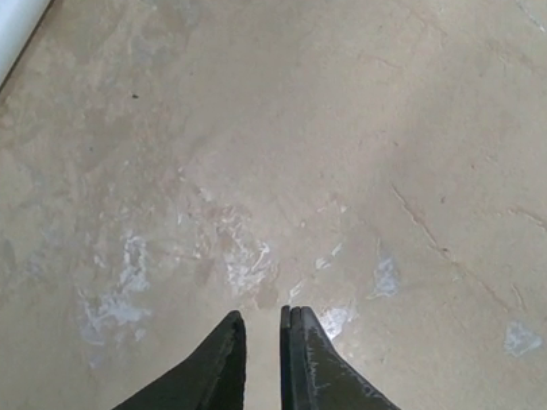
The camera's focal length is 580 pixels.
Q1. From where this photo was taken, how far away is pixel (268, 381) in cm? Answer in JSON.
A1. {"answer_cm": 30.2}

Q2. Length of the straight line joining pixel (389, 163) and pixel (268, 381) in cm? Answer in JSON.
A2. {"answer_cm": 12.9}

Q3. Could you estimate how far pixel (404, 294) is from the camera in cm? Answer in JSON.
A3. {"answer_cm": 28.4}

Q4. Pixel (361, 108) — depth in cm? Answer in JSON.
A4. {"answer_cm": 29.1}

Q5. So how far away from us is pixel (192, 312) in this picture in cm? Answer in JSON.
A5. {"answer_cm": 31.2}

Q6. camera to pixel (453, 337) distance pls
Measure in cm. Answer in JSON.
A6. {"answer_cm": 27.8}

Q7. What's the 3D distance pixel (192, 312) to pixel (404, 294) in cm? Answer in JSON.
A7. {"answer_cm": 11.3}

Q8. Work out how far pixel (389, 163) is from the camera's viewpoint. Measure in cm. Answer in JSON.
A8. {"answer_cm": 28.7}

